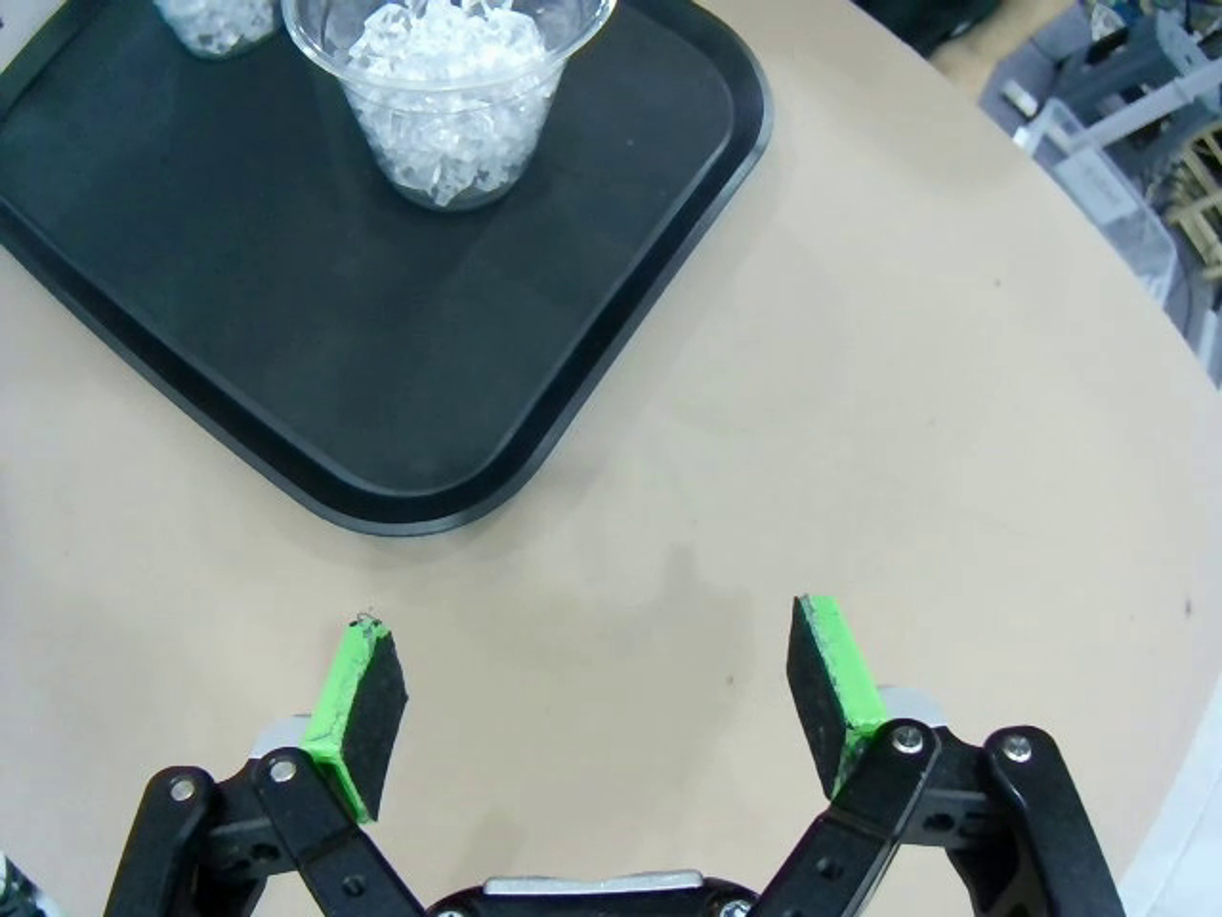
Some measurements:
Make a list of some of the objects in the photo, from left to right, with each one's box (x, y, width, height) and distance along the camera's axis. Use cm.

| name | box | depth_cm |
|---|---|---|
| black tray | [0, 0, 769, 535] | 22.8 |
| clear plastic cup | [283, 0, 332, 210] | 18.2 |

